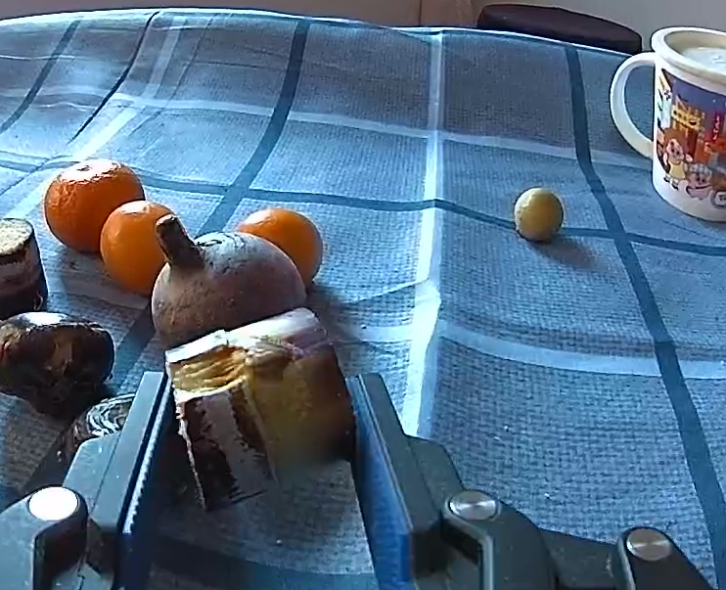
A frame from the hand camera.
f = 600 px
Query: Please determine how far apart the surface at 558,147 and the surface at 503,197 are.
Result: 9.0 centimetres
Query: Please determine how far apart the surface at 457,308 and the surface at 531,94 are.
Result: 23.3 centimetres
Query: Please determine how far apart the surface at 462,183 and the surface at 580,289 are.
Result: 10.3 centimetres
Query: I'd like to know how much farther the surface at 462,183 is than the surface at 580,289 from where the camera is.
Result: 7.3 centimetres
